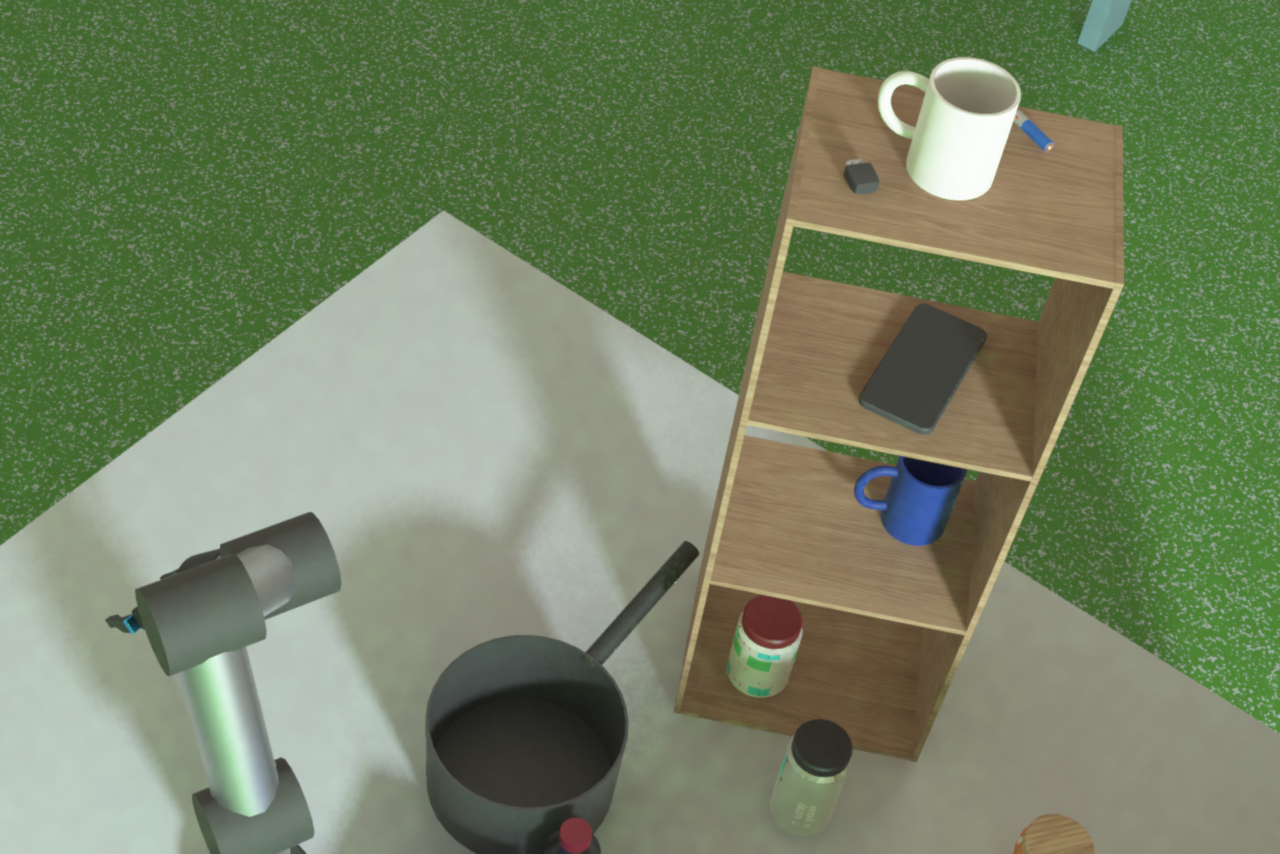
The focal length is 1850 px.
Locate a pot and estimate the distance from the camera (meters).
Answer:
[532, 731], 1.937 meters

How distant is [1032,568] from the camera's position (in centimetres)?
301.0

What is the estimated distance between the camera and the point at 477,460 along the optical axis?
2.171 metres

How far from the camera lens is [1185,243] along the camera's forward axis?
3.569 m

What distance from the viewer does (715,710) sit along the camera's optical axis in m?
1.976

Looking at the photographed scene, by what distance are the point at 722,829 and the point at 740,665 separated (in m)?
0.175

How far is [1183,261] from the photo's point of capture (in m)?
3.535

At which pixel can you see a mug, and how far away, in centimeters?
(951, 134), 141.9 centimeters

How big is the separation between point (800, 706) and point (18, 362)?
1.661 metres

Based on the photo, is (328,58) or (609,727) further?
(328,58)

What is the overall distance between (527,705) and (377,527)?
0.288 metres

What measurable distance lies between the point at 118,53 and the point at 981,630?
226.6cm

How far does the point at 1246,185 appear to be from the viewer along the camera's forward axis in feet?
12.148

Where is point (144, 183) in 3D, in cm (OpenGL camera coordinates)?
(-90.3, 44.4, -336.7)

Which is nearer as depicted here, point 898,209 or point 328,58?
point 898,209

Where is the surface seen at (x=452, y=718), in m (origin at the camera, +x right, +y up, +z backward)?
(-0.195, -0.304, -1.925)

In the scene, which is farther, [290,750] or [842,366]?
[290,750]

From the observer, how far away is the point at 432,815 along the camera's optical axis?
6.123ft

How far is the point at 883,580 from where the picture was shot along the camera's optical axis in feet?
5.947
